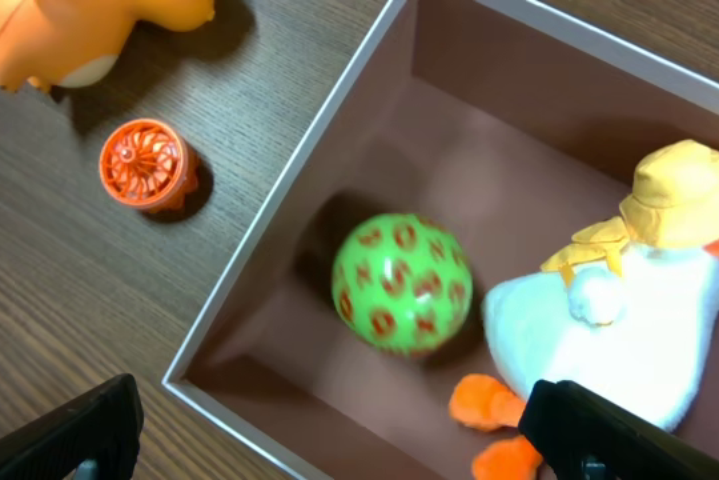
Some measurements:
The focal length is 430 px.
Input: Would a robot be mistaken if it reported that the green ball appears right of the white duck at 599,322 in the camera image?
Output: yes
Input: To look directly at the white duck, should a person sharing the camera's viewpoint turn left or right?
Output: right
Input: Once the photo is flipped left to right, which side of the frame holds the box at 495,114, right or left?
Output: left
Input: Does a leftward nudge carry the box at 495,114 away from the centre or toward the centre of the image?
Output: toward the centre
